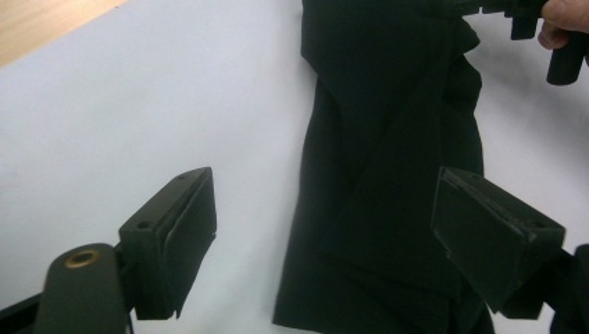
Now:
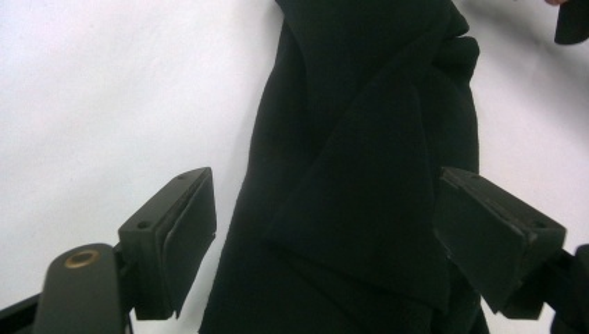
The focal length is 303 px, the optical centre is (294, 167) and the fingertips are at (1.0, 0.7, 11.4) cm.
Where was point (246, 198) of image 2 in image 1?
[298, 217]
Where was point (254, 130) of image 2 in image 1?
[302, 163]
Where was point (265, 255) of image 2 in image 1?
[320, 265]
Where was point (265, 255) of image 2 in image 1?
[320, 265]
